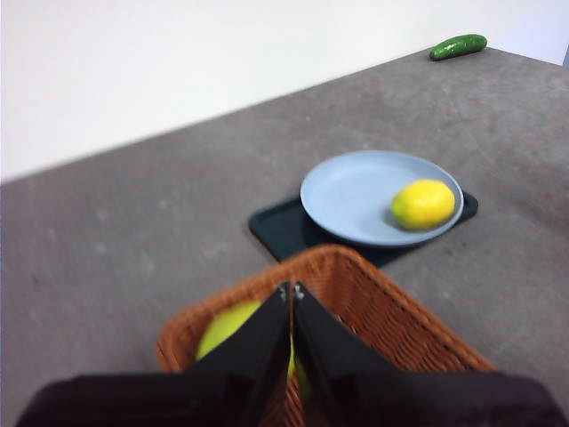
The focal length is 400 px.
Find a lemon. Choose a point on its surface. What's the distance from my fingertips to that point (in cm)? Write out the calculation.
Where the fingertips would meet: pixel (290, 295), depth ~ 13.3 cm
Lemon: pixel (424, 205), depth ~ 45.9 cm
Forward = object depth - fingertip depth = 45.9 - 13.3 = 32.6 cm
Right of the fingertips ~ 15.1 cm
Down from the fingertips ~ -3.7 cm
Total distance = sqrt(forward**2 + right**2 + down**2) = sqrt(32.6**2 + 15.1**2 + (-3.7)**2) = 36.1 cm
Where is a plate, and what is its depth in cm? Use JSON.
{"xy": [352, 191], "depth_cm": 56.5}
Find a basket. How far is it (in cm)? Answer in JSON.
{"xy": [392, 312], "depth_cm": 34.5}
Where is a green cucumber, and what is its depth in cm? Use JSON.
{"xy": [458, 46], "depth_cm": 96.6}
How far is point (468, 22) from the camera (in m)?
1.037
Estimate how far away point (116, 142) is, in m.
0.694
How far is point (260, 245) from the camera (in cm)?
49.3
